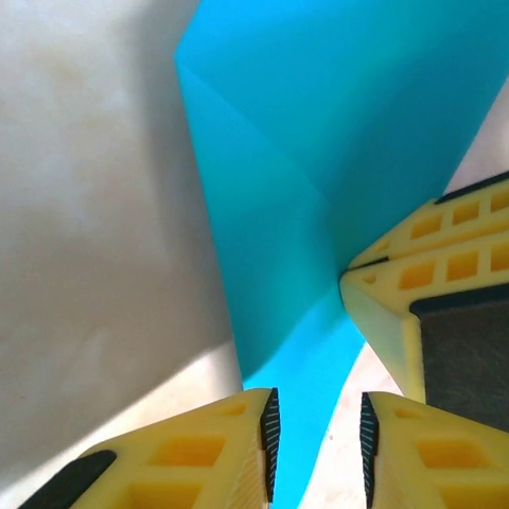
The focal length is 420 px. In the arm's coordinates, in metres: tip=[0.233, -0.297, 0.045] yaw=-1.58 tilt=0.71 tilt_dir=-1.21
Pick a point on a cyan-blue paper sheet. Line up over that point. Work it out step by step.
Cyan-blue paper sheet: pixel (335, 111)
Where the gripper would land: (256, 363)
Offset right in the image ≈ 0.026 m
Offset up in the image ≈ 0.068 m
Image right, in the arm's axes = (cos(yaw), sin(yaw)) = (cos(-1.58), sin(-1.58)) = (-0.009, -1.000)
Image up, in the arm's axes = (-sin(yaw), cos(yaw)) = (1.000, -0.009)
Move = offset right * image right + offset up * image up = 0.026 * (-0.009, -1.000) + 0.068 * (1.000, -0.009) = (0.068, -0.027) m
Goal = tip + move = (0.233, -0.297) + (0.068, -0.027) = (0.301, -0.324) m
Length of the move = sqrt(0.068^2 + (-0.027)^2) = 0.073 m
Lined up already (within 0.02 m)? 0.073 >= 0.02, so no
